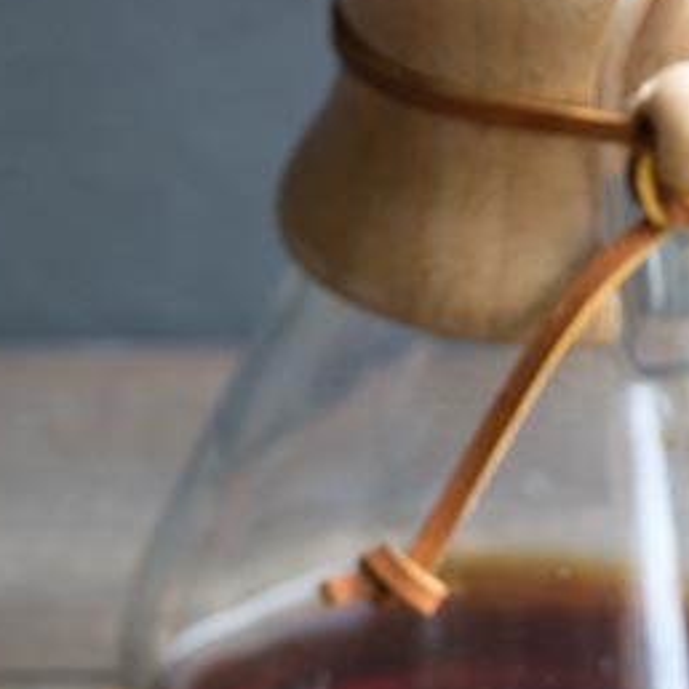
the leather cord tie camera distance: 76.2 centimeters
